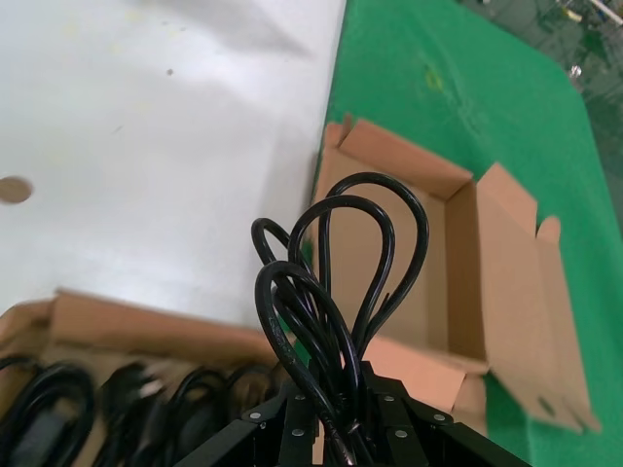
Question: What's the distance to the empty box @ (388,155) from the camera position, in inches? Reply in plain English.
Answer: Measured from the camera, the empty box @ (388,155) is 18.6 in away.

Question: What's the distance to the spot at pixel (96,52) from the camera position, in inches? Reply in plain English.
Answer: Measured from the camera, the spot at pixel (96,52) is 16.0 in away.

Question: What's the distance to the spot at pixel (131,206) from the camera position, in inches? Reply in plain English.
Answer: Measured from the camera, the spot at pixel (131,206) is 13.9 in away.

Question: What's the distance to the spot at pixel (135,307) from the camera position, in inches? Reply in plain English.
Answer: Measured from the camera, the spot at pixel (135,307) is 10.4 in away.

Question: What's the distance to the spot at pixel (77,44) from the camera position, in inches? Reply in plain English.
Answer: Measured from the camera, the spot at pixel (77,44) is 15.8 in away.

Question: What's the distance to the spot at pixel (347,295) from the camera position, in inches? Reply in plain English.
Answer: Measured from the camera, the spot at pixel (347,295) is 15.8 in away.

